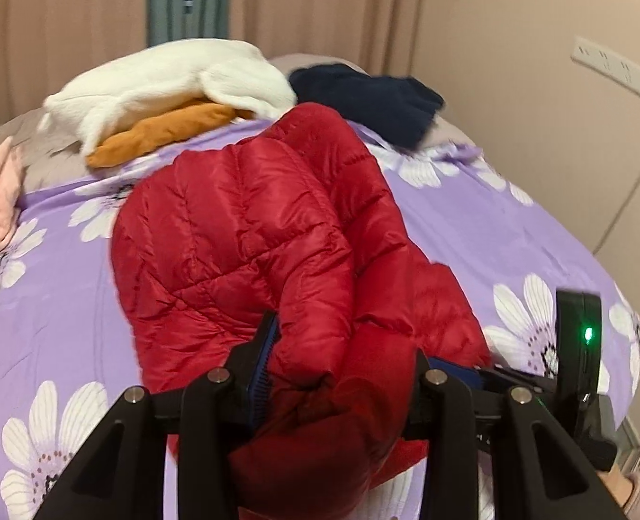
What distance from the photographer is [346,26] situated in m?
1.108

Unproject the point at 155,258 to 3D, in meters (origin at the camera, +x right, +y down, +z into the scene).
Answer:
(-0.085, 0.000, 0.134)

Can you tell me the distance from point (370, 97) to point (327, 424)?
62.0 centimetres

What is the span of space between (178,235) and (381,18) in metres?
1.601

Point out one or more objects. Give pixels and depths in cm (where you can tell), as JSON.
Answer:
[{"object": "purple flowered bedspread", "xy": [497, 232], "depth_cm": 40.7}, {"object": "navy garment", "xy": [369, 99], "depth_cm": 54.6}, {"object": "power strip", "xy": [625, 80]}, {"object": "red quilted puffer jacket", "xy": [255, 241], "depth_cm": 12.3}, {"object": "orange garment", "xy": [165, 132], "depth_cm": 47.7}, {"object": "white fleece", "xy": [165, 85], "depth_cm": 45.1}]

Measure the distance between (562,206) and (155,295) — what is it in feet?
3.982

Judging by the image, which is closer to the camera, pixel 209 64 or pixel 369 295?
pixel 369 295

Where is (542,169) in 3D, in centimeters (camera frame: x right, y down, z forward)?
(85.8, -34.4, 84.9)

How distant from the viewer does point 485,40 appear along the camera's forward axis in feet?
2.801

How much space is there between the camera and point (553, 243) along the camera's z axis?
38.2cm

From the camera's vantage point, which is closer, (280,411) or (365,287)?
(280,411)

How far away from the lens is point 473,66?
97.2 cm

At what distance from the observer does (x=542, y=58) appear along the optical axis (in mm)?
661

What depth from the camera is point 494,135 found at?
1.018 meters

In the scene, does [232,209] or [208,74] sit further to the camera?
[208,74]

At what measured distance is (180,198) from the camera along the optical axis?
0.139m

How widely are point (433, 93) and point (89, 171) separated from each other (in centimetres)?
77.5

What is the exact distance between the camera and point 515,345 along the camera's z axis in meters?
0.265
